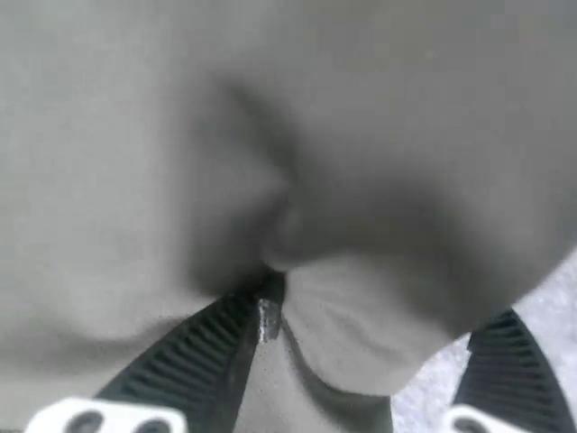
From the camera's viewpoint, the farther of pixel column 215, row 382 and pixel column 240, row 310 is pixel column 240, row 310.
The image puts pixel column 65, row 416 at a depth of 3 inches.
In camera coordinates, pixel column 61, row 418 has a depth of 3 inches.
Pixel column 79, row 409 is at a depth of 3 inches.
